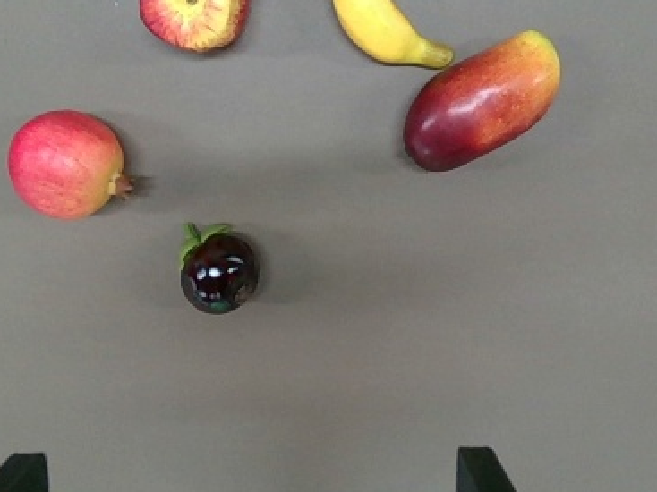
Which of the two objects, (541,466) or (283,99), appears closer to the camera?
(283,99)

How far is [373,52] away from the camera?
476 millimetres

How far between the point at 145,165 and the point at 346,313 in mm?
198

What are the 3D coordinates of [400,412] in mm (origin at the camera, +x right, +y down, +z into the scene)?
(60, 140, 599)

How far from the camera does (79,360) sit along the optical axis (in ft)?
1.904

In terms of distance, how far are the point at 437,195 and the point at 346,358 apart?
6.12 inches

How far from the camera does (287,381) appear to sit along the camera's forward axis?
0.588 m

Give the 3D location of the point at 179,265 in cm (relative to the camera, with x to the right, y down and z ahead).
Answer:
(-11.9, 1.5, 55.2)

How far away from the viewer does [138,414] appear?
59.8cm

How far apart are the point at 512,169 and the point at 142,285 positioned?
0.305 meters

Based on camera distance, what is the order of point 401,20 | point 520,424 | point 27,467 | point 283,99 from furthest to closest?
1. point 520,424
2. point 283,99
3. point 401,20
4. point 27,467

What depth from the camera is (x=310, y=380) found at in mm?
588

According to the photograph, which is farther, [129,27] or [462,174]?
[462,174]

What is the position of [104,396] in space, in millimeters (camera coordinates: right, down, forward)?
(-191, 128, 592)

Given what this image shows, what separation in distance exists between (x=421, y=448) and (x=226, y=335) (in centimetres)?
19.5

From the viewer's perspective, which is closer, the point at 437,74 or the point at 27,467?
the point at 27,467

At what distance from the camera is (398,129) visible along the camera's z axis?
519mm

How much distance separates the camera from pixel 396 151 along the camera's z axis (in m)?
0.524

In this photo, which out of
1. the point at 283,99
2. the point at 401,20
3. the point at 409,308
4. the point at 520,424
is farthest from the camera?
the point at 520,424

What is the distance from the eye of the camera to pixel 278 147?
52.2 cm

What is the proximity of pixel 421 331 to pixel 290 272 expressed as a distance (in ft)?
0.386

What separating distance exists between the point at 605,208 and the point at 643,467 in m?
0.241

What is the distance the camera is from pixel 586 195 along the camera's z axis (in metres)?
0.537
